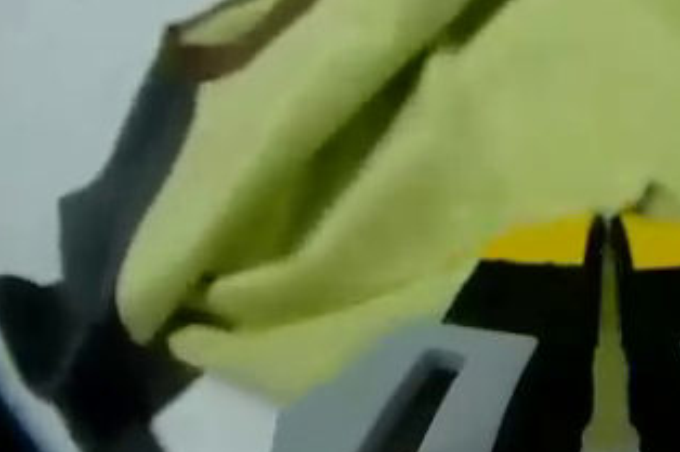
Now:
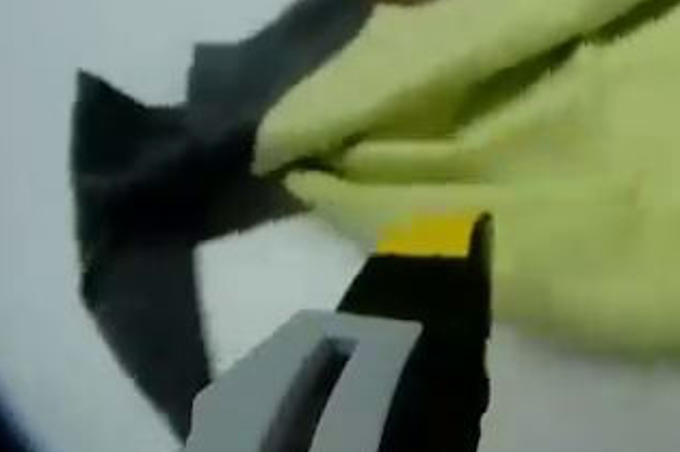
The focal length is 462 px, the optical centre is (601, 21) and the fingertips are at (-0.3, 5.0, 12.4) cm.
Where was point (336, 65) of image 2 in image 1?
[173, 183]
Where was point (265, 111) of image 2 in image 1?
[119, 271]
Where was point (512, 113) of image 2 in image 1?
[359, 187]
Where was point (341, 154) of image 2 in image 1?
[204, 297]
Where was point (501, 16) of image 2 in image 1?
[314, 58]
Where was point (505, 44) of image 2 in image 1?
[323, 99]
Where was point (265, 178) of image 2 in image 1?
[152, 347]
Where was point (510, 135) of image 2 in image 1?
[358, 220]
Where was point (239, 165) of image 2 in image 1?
[128, 337]
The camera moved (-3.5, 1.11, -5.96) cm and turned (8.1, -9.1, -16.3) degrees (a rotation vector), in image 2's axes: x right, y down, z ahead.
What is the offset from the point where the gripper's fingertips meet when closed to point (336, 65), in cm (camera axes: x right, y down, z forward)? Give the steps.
Same point in image 1: (173, 183)
Lens distortion: too large to triangulate
Depth ≈ 18.9 cm
Right of the camera ≈ -12.4 cm
Down from the camera ≈ 2.1 cm
Offset = (right, down, depth) − fingertips = (-12.4, 2.1, 18.9) − (-0.3, 5.0, 12.4) = (-12.1, -2.9, 6.5) cm
If I closed now, would that point be between the fingertips? no
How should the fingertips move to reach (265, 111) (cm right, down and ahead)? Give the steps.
Same point in image 1: (119, 271)
Lens distortion: too large to triangulate
Depth ≈ 14.7 cm
Right of the camera ≈ -13.6 cm
Down from the camera ≈ 3.7 cm
Offset = (right, down, depth) − fingertips = (-13.6, 3.7, 14.7) − (-0.3, 5.0, 12.4) = (-13.3, -1.3, 2.3) cm
If I closed now, would that point be between the fingertips? no
